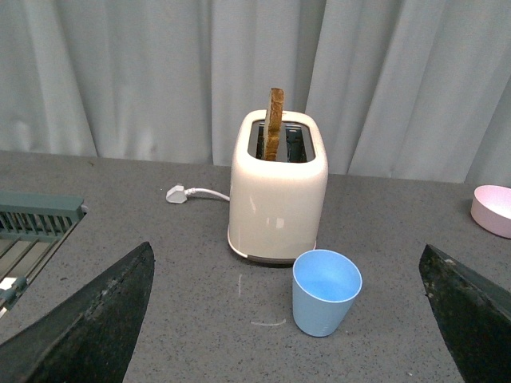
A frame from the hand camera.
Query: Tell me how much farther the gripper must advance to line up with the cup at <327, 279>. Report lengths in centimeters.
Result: Roughly 22.2 centimeters.
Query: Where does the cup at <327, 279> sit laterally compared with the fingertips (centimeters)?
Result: 8.4 centimeters right to line up with the cup at <327, 279>.
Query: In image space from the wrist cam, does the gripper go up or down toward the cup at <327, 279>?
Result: Down, in the image.
